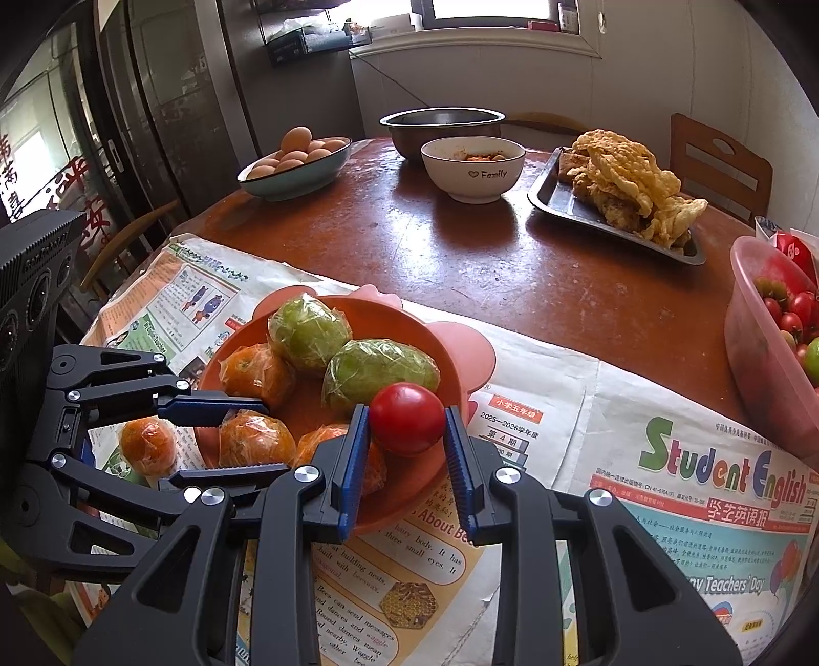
Prompt: Suppose a fan blew on the wrapped orange near (x=254, y=443) from the side that faces the centre of the picture. Which way would it get pushed, left or right?
Response: left

Prompt: Scanning the picture left to right like English text, which would you reach first, the wrapped orange near (x=254, y=443) or the red tomato near (x=407, y=418)?
Response: the wrapped orange

